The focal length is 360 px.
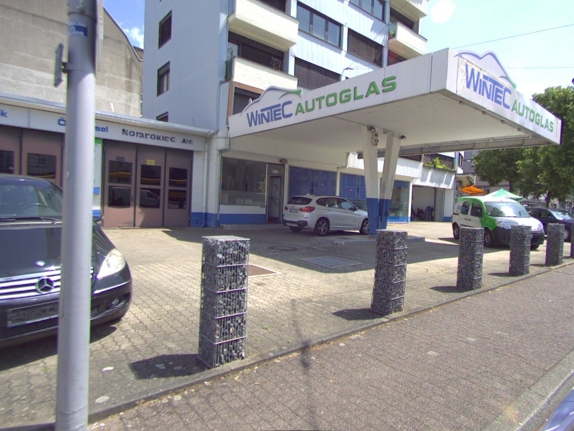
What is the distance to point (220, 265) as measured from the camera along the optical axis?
22.5 feet

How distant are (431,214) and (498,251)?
761 inches

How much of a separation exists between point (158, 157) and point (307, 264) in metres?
9.52

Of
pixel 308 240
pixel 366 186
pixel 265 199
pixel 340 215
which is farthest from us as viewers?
pixel 265 199

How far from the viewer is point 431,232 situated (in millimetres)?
17341

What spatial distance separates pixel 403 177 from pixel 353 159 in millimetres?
5948

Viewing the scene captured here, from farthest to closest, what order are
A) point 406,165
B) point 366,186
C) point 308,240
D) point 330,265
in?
point 406,165 → point 366,186 → point 308,240 → point 330,265

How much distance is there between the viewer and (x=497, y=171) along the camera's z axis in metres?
46.1

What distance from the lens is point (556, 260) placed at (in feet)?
28.9

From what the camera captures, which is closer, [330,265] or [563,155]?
[330,265]

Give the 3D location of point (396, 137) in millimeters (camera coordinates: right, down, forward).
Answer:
(4154, -2871, 13390)

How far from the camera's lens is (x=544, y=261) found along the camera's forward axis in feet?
29.9

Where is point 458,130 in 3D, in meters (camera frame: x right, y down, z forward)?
(6.23, -2.96, 12.71)

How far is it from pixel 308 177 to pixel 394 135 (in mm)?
6109

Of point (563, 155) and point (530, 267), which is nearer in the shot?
point (530, 267)

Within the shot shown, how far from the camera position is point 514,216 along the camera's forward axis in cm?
1230

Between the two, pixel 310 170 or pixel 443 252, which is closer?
pixel 443 252

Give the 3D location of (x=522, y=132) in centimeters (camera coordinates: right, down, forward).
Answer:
(837, -282, 1237)

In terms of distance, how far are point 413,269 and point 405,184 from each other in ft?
58.6

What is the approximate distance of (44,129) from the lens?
11.8 m

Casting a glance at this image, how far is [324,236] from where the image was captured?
483 inches

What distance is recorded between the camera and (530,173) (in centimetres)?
4066

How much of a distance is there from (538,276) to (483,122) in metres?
6.03
